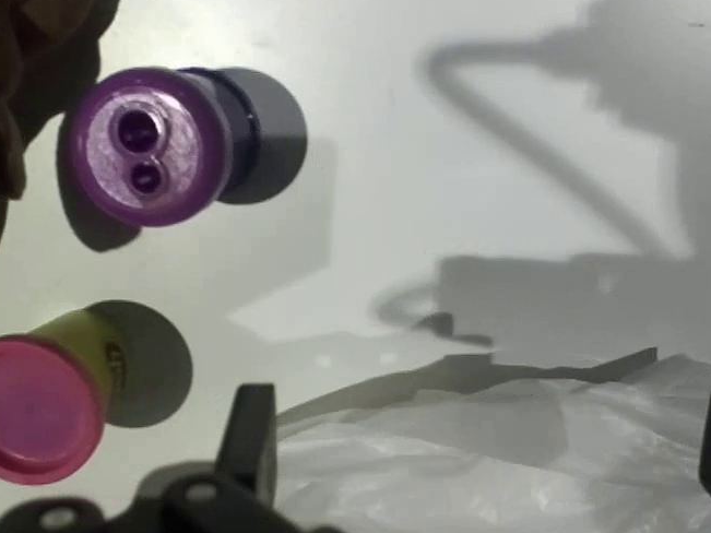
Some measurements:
**Please give distance of point (233, 319) from the bag at (426, 501). In inches, please. Number only.**
3.8

**Tell me the distance from the viewpoint to the bag at (426, 501). In inches, please. Number only.**
10.4

**How far does the camera sit from point (258, 322) (inches)? Number only.**
11.7

**camera to point (358, 66) distance pls
In inches, please. Number only.**
10.8

**please estimate depth for point (86, 322)
In inches, please. Number only.**
11.3

